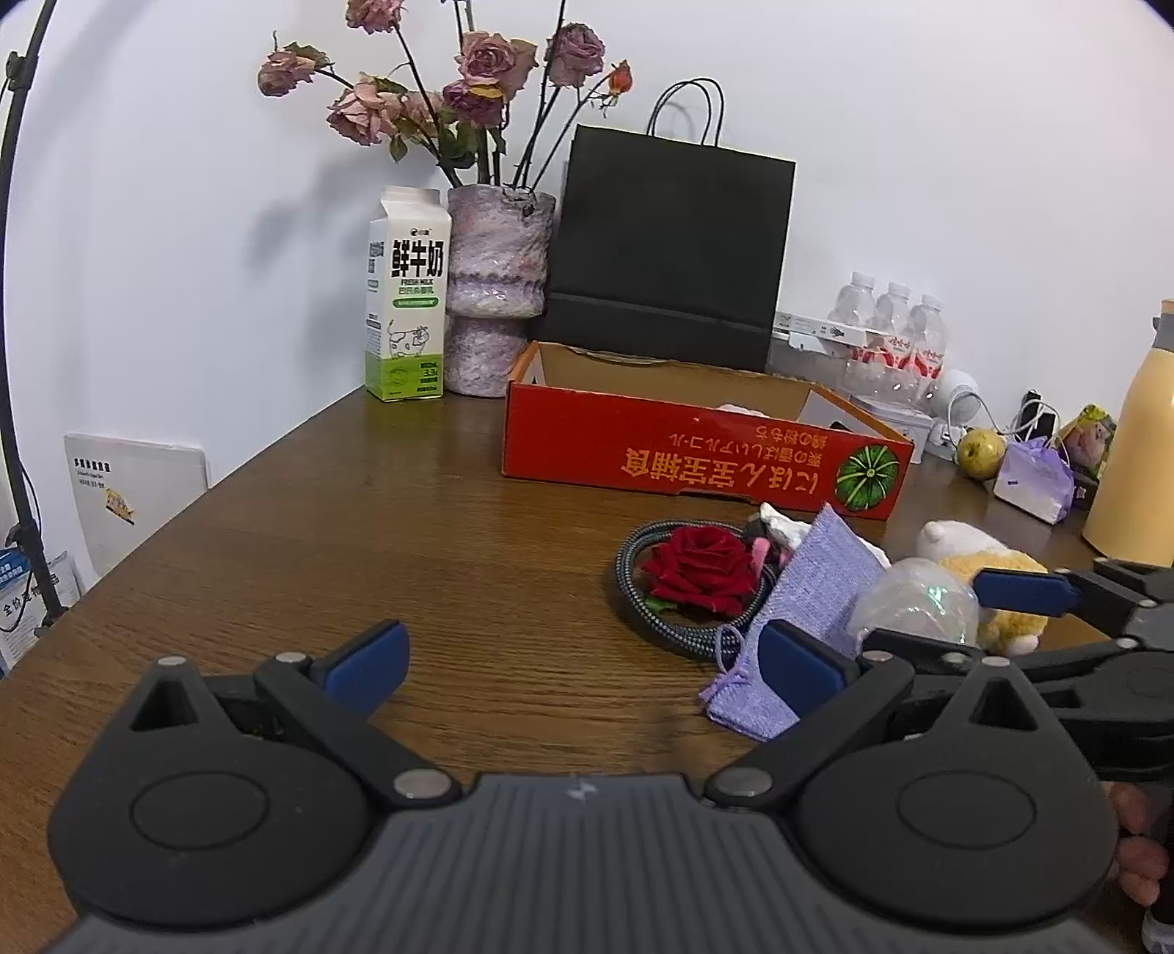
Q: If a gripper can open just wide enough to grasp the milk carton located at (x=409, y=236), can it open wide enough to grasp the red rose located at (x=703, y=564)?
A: yes
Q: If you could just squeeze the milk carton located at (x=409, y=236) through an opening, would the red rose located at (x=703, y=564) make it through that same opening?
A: yes
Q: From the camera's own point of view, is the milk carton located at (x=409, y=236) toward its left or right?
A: left
